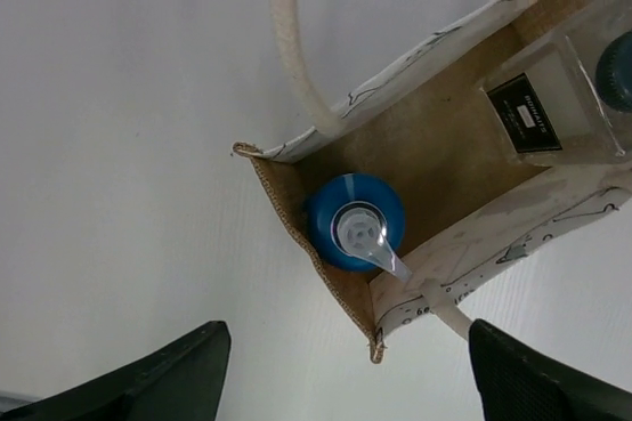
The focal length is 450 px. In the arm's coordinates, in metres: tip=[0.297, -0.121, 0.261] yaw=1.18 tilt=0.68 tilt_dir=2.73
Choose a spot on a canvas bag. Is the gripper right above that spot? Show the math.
Canvas bag: pixel (479, 210)
Spot straight below the gripper: (345, 272)
Error right in the image ≈ 0.105 m
Error up in the image ≈ 0.030 m
Image right, in the arm's axes = (cos(yaw), sin(yaw)) = (cos(1.18), sin(1.18)) = (0.381, 0.925)
Image up, in the arm's axes = (-sin(yaw), cos(yaw)) = (-0.925, 0.381)
Move = error right · image right + error up · image up = 0.105 · (0.381, 0.925) + 0.030 · (-0.925, 0.381) = (0.012, 0.109) m
New position = tip + move = (0.297, -0.121) + (0.012, 0.109) = (0.309, -0.012) m
Length of the move = √(0.012² + 0.109²) = 0.110 m
Lined up (within 0.02 m)? 0.110 ≥ 0.02, so no
